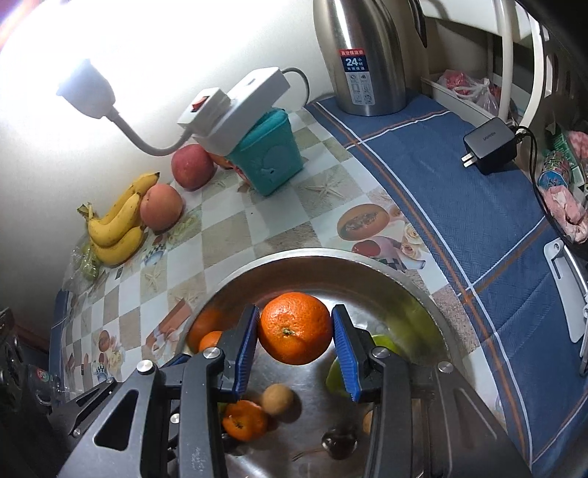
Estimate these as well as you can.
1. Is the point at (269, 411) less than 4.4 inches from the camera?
No.
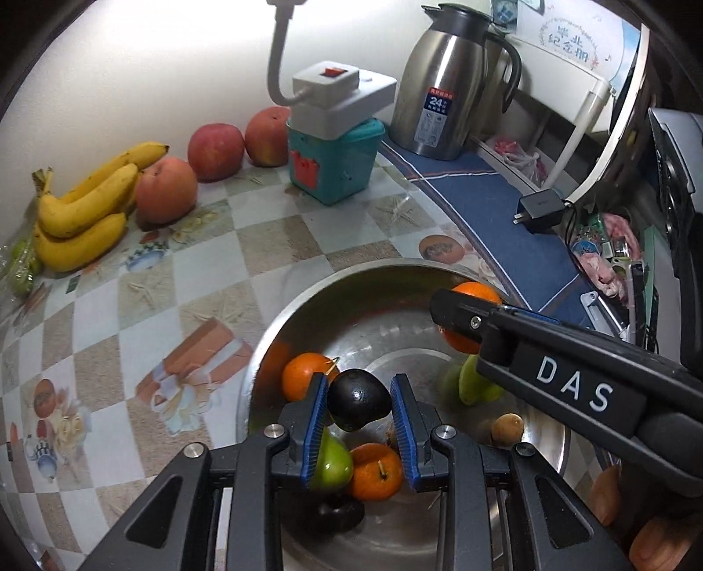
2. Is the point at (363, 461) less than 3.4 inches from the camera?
No.
